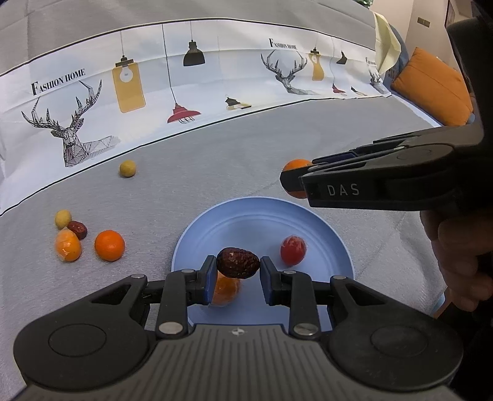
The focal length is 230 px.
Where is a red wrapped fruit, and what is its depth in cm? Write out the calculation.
Location: (294, 250)
Opposite edges: (280, 246), (305, 255)
Span in the image = √((305 - 280)² + (255 - 246)²) = 27 px
Actual span ≈ 3.0 cm
Depth = focal length × actual span / span in the image = 230 × 3.0 / 27 = 25.6 cm
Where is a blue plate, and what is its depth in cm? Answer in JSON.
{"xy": [247, 221], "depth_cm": 29.1}
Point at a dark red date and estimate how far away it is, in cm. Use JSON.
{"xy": [238, 262], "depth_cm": 14.4}
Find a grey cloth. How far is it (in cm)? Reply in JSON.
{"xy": [216, 173], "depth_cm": 35.9}
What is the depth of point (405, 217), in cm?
32.4
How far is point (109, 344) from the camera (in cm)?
4.7
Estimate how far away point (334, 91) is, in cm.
73.6
